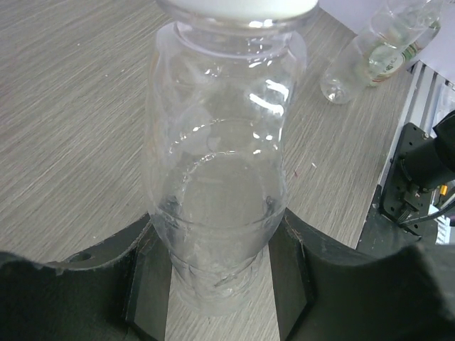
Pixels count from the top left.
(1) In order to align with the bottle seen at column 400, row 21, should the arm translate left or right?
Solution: Right
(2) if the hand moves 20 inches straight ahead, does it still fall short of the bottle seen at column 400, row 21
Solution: No
